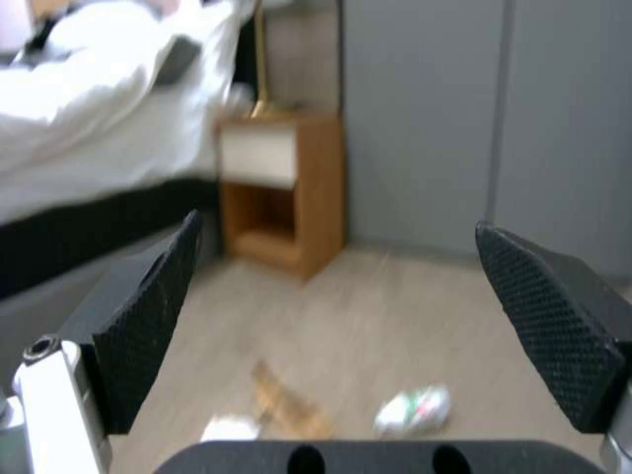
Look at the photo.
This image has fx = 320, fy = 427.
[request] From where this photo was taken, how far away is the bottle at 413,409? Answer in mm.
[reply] Its depth is about 556 millimetres.
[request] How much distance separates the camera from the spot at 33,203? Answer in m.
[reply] About 0.691 metres from the camera.
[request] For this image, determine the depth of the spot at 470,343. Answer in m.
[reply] Somewhere near 0.757 metres.
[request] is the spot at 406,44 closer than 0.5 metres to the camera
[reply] No.
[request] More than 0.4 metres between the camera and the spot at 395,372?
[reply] Yes.
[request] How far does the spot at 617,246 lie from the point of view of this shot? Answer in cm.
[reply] 92.8 centimetres or so.
